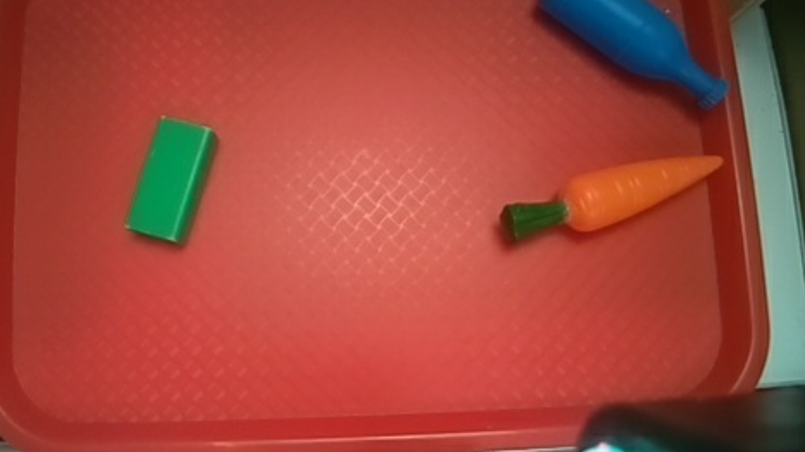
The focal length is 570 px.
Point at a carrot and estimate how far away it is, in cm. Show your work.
Pixel: (600, 199)
Edges: (604, 169), (621, 220)
Apparent size = √((621 - 604)² + (220 - 169)²) = 54 px
Real size ≈ 2.8 cm
Distance from the camera = focal length × real size / apparent size = 570 × 2.8 / 54 = 29.6 cm
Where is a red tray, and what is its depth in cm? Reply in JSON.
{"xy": [362, 49], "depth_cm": 30.9}
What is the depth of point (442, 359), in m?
0.295
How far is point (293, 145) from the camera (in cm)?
30.3
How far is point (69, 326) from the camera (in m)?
0.291
